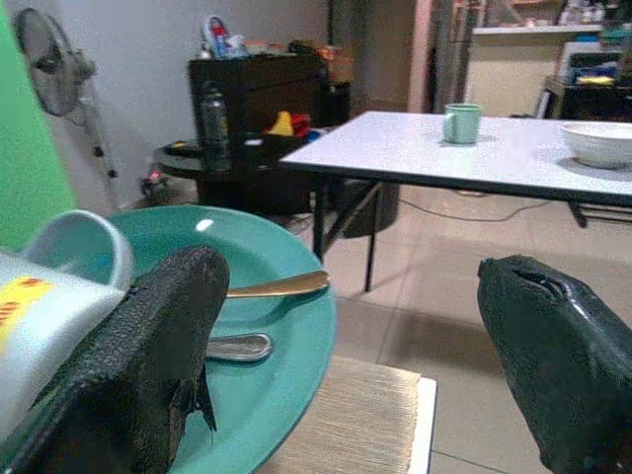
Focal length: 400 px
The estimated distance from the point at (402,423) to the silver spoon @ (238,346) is 10.7 centimeters.
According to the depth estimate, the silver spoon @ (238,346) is 18.7 centimeters from the camera.
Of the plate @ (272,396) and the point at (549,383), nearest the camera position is the point at (549,383).
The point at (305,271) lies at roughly 21.4 centimeters from the camera.
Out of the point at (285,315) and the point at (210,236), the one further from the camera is the point at (210,236).
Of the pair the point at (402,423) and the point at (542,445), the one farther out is the point at (402,423).
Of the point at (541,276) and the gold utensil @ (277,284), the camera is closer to the point at (541,276).
